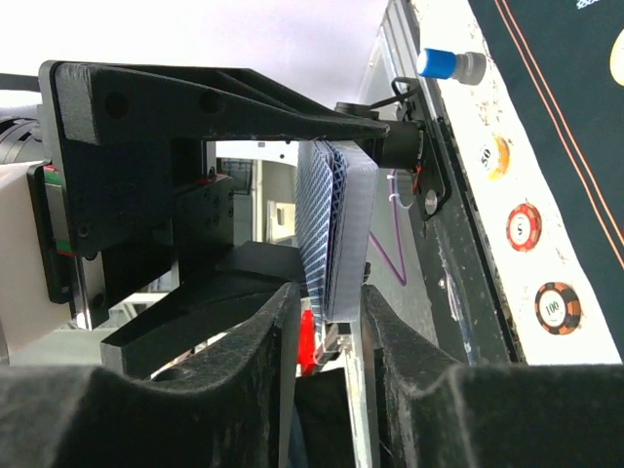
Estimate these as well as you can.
In this image, the depth of point (152, 18) is roughly 0.685m.
Of point (310, 368) and point (40, 250), the one nearer the lens is point (40, 250).
As far as I can tell, point (230, 376) is 0.070m from the camera.
Point (16, 43) appears at a camera distance of 0.711m.
